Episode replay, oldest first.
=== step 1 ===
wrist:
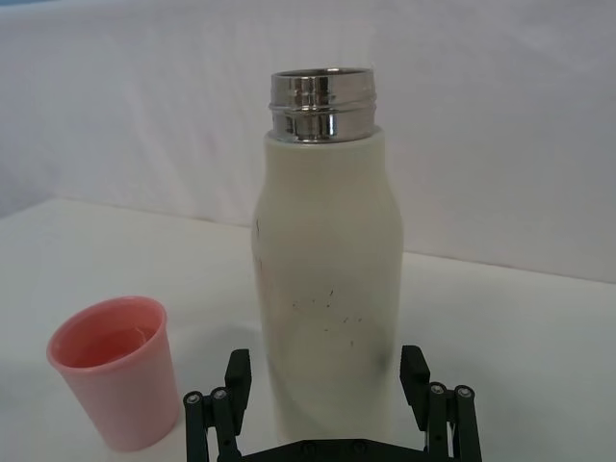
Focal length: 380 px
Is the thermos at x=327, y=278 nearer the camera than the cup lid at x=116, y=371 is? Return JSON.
{"result": true}
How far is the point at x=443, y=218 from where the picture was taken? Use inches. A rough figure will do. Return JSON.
{"result_in": 17}
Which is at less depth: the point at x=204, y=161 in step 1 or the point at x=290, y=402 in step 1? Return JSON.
{"result": "point at x=290, y=402 in step 1"}
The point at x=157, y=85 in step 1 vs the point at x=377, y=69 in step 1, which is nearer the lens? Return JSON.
{"result": "point at x=377, y=69 in step 1"}
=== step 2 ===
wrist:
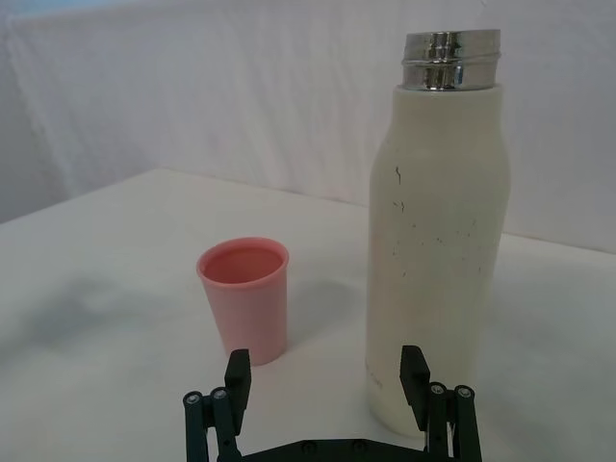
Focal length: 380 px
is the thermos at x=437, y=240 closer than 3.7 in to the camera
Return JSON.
{"result": false}
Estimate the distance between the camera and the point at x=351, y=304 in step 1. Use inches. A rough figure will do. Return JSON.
{"result_in": 6}
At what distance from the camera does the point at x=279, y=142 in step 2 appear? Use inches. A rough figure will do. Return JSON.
{"result_in": 23}
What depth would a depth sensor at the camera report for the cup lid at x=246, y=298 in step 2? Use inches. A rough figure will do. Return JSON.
{"result_in": 10}
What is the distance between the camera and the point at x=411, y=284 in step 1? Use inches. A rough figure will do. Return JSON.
{"result_in": 16}
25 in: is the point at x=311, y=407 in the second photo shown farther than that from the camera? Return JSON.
{"result": false}
